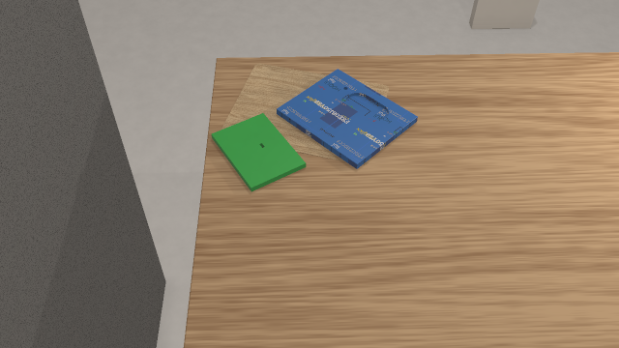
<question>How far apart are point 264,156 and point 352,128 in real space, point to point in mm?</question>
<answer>172</answer>
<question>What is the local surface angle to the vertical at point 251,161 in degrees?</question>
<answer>90</answer>
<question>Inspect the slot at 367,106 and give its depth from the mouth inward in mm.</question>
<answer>7</answer>
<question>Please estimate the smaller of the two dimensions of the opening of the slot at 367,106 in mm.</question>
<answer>47</answer>
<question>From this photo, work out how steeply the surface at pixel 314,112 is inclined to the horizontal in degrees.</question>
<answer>0</answer>
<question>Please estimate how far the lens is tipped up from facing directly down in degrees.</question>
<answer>42</answer>
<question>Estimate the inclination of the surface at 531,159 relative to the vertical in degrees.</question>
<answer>90</answer>
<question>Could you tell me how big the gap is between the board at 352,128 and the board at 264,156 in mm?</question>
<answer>25</answer>
